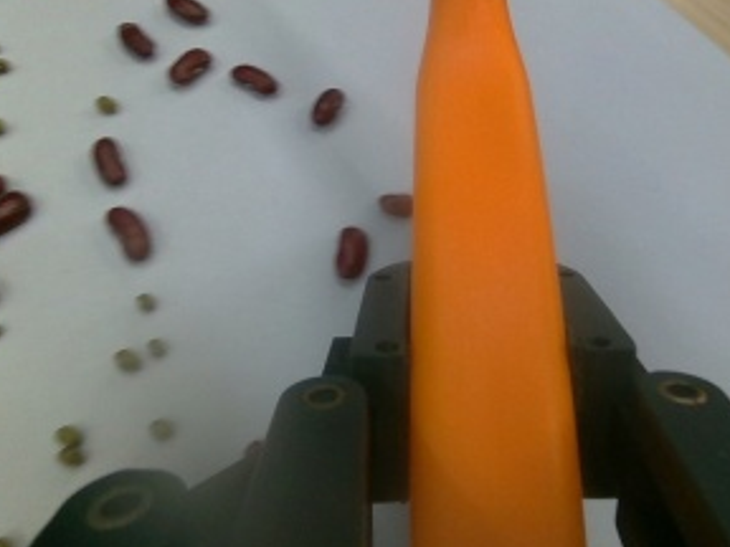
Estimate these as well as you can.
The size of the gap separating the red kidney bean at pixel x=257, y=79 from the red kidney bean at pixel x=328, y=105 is 1.4 centimeters.
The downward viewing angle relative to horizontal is 62°.
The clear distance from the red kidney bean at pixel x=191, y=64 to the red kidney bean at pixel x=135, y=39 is 1.0 centimeters.
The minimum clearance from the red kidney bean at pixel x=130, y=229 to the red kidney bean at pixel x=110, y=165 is 1.0 centimeters.
